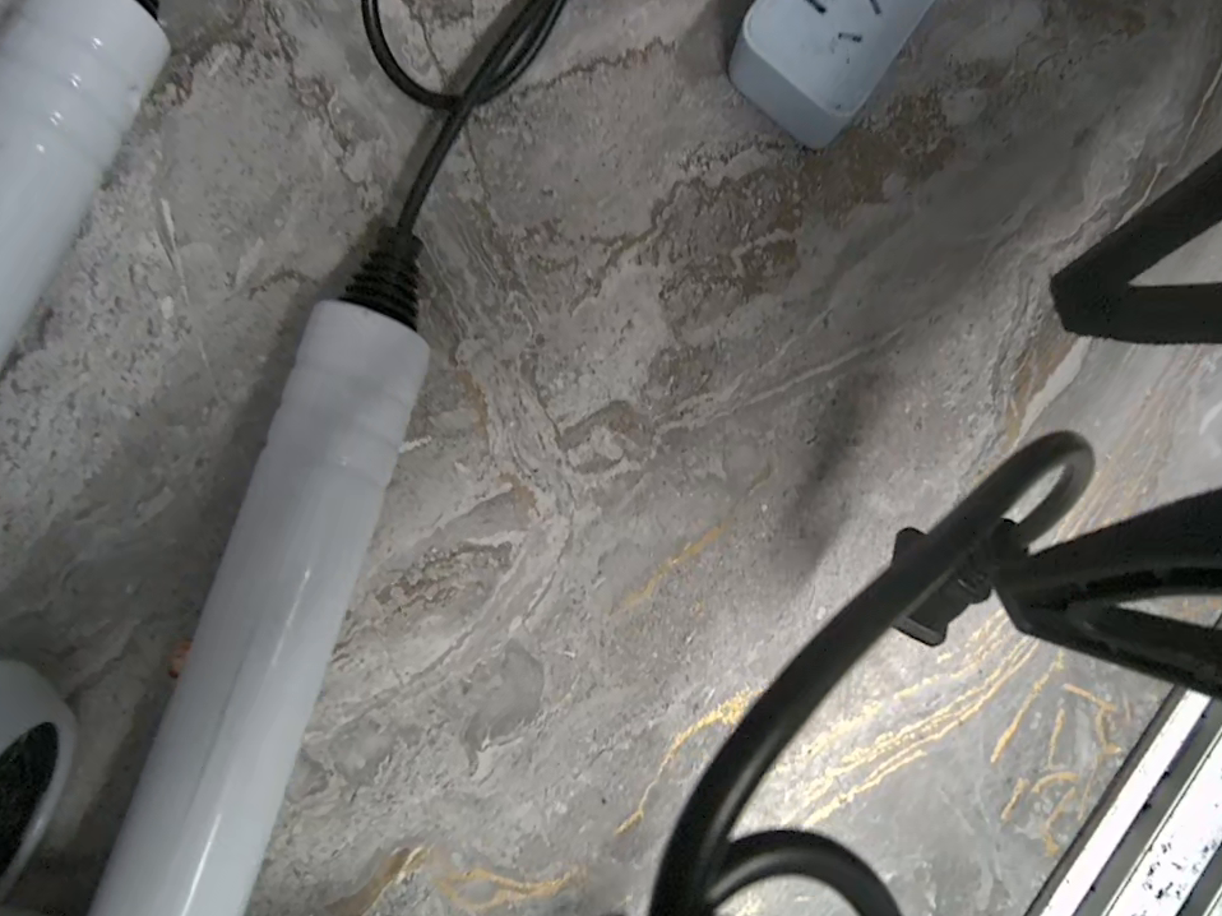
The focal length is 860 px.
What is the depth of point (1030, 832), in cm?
28.0
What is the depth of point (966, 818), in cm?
27.7
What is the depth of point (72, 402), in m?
0.245
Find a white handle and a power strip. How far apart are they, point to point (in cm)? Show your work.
White handle: at (177, 887), depth ≈ 20.3 cm
Power strip: at (833, 21), depth ≈ 26.3 cm
Difference in the image plane ≈ 27.7 cm
Depth difference = 26.3 − 20.3 = 6.0 cm
Straight-line distance = √(difference in the image plane² + depth difference²) = √(27.7² + 6.0²) = 28.3 cm
